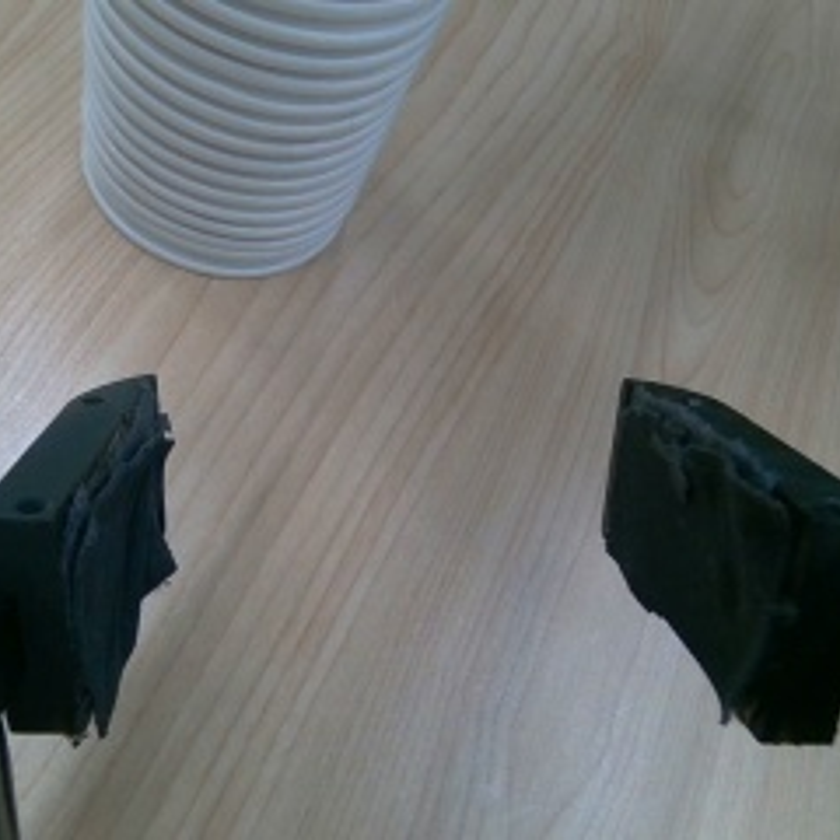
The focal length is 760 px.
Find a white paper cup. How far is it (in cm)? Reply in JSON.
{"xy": [243, 92], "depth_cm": 14.0}
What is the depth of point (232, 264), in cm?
18.7
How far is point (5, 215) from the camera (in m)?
0.181
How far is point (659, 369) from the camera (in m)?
0.218
